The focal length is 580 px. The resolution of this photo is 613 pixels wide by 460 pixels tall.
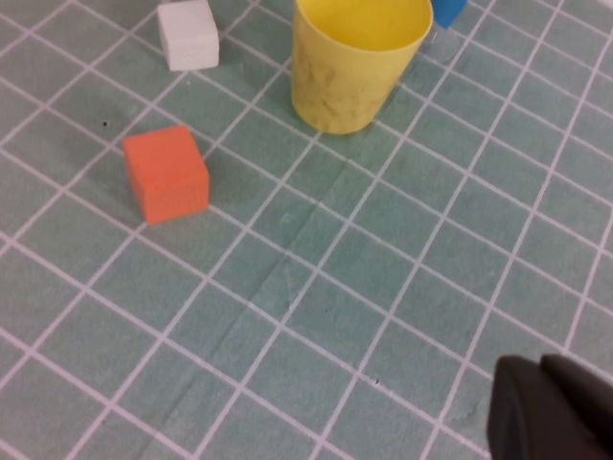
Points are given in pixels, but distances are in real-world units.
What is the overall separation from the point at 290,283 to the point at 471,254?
12.0 cm

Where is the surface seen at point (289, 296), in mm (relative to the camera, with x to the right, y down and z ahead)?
(-5, 34, 328)

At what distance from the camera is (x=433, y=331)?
33.5 centimetres

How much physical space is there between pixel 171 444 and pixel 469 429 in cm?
15.5

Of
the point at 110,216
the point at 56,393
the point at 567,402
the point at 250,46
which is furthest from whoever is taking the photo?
the point at 250,46

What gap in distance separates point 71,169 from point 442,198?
23.2cm

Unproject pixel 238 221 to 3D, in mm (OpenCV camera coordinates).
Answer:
(-37, -9, 345)

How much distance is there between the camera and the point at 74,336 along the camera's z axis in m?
0.297

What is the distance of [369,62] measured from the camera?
1.041 ft

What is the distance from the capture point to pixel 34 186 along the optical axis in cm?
33.2

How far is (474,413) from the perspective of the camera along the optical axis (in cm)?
31.6

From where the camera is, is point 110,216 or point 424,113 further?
point 424,113

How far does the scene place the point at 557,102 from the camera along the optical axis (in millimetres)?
450

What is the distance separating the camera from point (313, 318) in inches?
12.78

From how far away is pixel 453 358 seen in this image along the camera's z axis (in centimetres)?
32.9

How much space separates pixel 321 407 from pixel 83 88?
245 millimetres

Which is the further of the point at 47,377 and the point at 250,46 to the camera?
the point at 250,46

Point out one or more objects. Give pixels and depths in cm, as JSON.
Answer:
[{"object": "yellow cup", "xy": [356, 62], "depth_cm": 31.7}]
